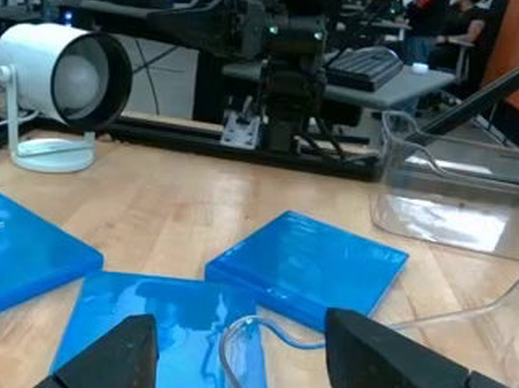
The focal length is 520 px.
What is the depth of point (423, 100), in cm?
117.8
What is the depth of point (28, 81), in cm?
59.6
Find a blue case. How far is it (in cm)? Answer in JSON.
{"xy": [311, 268], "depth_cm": 47.8}
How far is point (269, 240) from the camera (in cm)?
51.4
